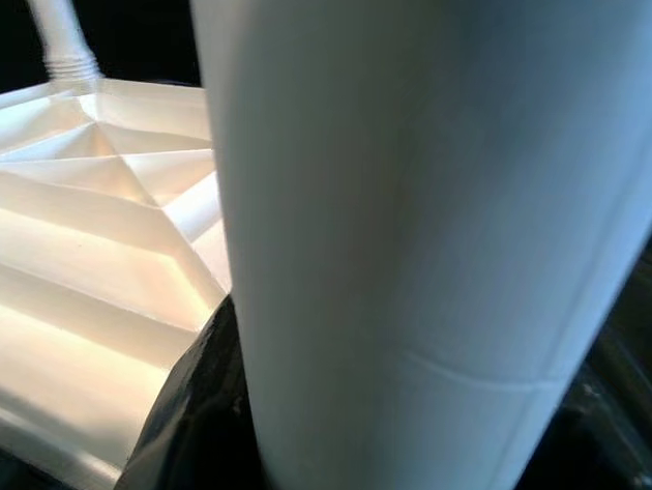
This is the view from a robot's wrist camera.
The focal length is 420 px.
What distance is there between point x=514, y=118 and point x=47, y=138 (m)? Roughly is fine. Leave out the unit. 0.36
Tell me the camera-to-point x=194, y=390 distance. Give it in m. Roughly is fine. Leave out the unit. 0.06
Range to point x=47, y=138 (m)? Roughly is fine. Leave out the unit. 0.31
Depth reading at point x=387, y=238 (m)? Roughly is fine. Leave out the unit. 0.05
